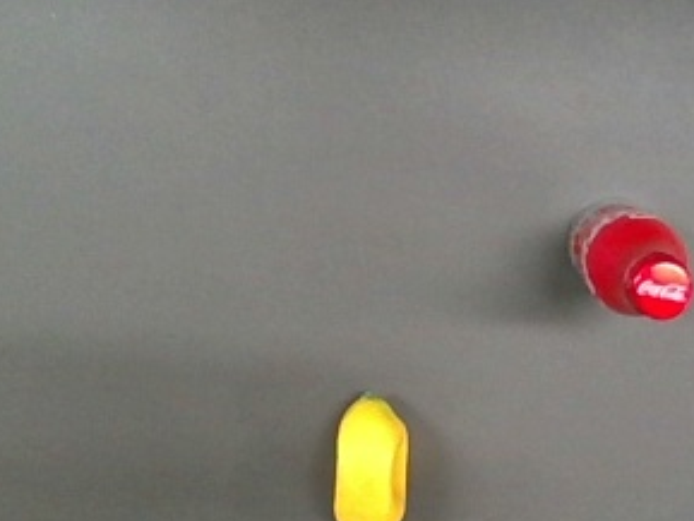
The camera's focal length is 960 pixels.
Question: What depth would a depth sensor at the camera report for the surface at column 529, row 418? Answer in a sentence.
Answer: In this image, the depth of the surface at column 529, row 418 is roughly 60.2 cm.

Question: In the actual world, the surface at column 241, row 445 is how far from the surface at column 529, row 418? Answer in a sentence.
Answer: A string stretched from the surface at column 241, row 445 to the surface at column 529, row 418 would measure 18.6 cm.

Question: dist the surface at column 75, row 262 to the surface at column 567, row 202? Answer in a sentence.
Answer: Measured point to point, the surface at column 75, row 262 and the surface at column 567, row 202 are 30.3 cm apart.

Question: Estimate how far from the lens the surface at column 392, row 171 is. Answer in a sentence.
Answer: Seen from the camera, the surface at column 392, row 171 lies at a depth of 58.7 cm.

